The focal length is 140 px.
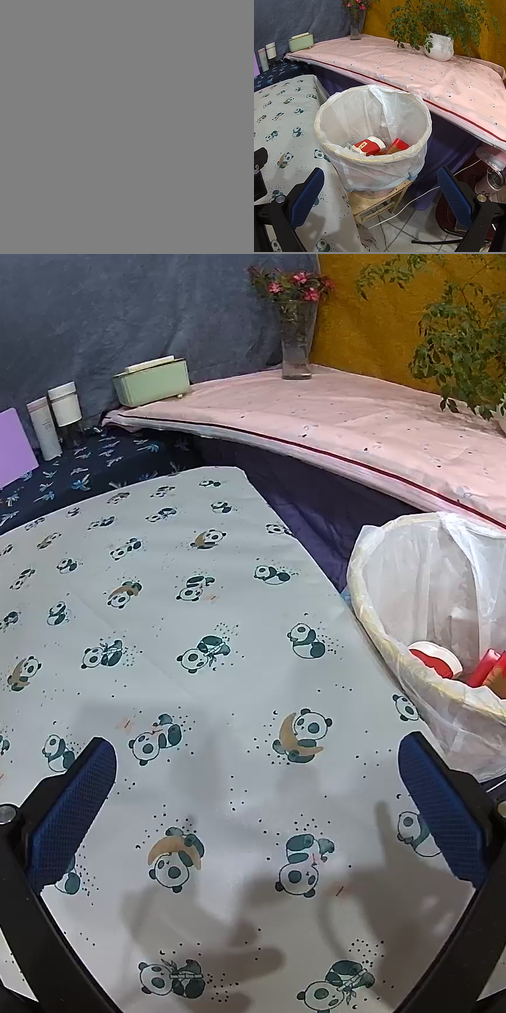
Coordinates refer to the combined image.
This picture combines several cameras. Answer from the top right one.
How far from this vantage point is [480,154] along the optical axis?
345mm

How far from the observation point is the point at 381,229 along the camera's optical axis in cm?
68.8

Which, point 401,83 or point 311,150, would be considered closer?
point 311,150

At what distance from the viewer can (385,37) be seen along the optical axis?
1040 mm

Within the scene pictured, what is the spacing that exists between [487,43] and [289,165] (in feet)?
3.256

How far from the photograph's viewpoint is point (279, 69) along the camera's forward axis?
73.6cm

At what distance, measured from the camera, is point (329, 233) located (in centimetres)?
13.3

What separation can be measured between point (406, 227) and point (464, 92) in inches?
31.76

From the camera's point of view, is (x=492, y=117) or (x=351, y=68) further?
(x=351, y=68)

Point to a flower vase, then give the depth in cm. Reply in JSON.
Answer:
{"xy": [356, 24], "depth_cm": 93.4}

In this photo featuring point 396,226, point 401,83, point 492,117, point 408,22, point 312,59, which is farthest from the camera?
point 396,226

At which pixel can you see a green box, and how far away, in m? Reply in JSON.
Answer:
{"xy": [300, 41], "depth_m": 0.757}

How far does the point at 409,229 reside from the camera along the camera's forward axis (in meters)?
0.688

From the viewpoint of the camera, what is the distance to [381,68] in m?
0.431

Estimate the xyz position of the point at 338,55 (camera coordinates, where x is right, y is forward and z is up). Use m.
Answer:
(-0.176, 0.530, 0.299)

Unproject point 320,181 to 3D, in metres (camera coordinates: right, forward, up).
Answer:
(-0.045, 0.094, -0.042)

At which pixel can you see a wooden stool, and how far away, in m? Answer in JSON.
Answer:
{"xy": [380, 202], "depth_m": 0.407}

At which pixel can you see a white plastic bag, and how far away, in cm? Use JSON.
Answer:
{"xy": [357, 113], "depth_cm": 41.6}

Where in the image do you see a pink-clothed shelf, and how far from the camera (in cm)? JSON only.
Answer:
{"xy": [414, 72], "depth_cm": 44.2}

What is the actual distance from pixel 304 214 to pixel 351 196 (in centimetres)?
37.4

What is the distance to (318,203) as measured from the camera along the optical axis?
0.526ft

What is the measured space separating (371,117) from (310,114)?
0.185 meters

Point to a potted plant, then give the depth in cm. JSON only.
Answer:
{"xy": [439, 47], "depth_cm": 54.4}
